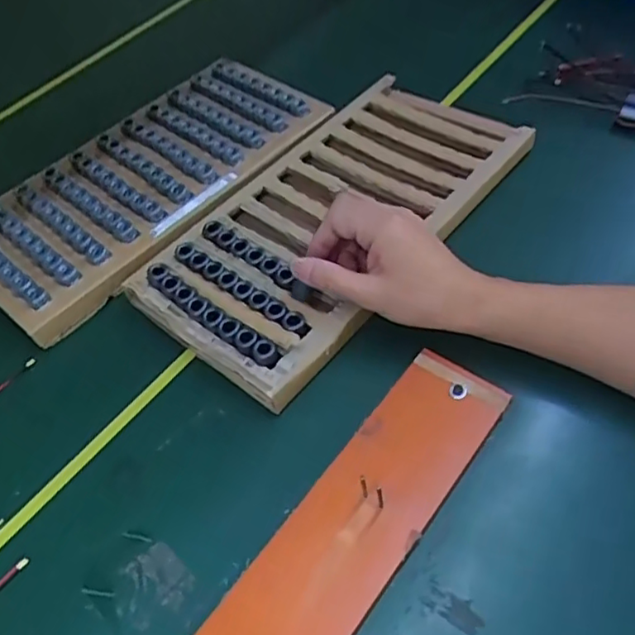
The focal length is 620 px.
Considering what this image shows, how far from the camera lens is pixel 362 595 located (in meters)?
0.358

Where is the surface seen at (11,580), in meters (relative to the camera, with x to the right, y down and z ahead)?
(-0.195, 0.168, 0.394)

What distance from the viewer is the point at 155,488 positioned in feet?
1.390

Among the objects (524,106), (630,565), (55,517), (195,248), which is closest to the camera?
(630,565)

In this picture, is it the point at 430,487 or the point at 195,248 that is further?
the point at 195,248

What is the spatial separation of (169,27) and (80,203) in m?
0.663

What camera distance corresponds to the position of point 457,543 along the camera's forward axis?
1.252 feet

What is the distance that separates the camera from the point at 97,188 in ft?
1.930

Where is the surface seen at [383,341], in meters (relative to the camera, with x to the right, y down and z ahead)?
(0.049, 0.017, 0.457)

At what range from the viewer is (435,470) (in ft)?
1.326

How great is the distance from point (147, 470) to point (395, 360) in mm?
194

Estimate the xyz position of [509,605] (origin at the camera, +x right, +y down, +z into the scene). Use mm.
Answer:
(113, 170, 364)

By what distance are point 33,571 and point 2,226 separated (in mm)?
315

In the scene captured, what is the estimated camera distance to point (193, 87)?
0.681 m

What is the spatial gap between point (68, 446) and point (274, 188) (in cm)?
28.4

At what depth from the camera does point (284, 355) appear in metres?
0.449

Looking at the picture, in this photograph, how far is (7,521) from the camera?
0.419 metres

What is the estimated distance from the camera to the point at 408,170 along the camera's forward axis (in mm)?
568

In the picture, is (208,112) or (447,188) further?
(208,112)

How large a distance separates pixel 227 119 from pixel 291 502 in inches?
15.65

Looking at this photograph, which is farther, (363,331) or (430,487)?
(363,331)

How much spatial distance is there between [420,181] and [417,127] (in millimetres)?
79

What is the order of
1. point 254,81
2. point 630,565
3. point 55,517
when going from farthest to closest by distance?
point 254,81
point 55,517
point 630,565
